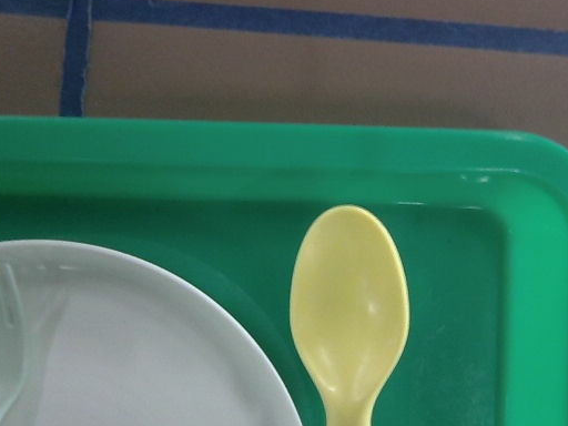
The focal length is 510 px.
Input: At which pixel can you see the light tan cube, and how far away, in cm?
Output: I'd need a view that shows the light tan cube, and this one doesn't.
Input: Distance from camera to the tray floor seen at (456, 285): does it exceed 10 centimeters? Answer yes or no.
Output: Yes.
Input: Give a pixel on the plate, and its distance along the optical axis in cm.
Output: (124, 374), 18.7 centimeters
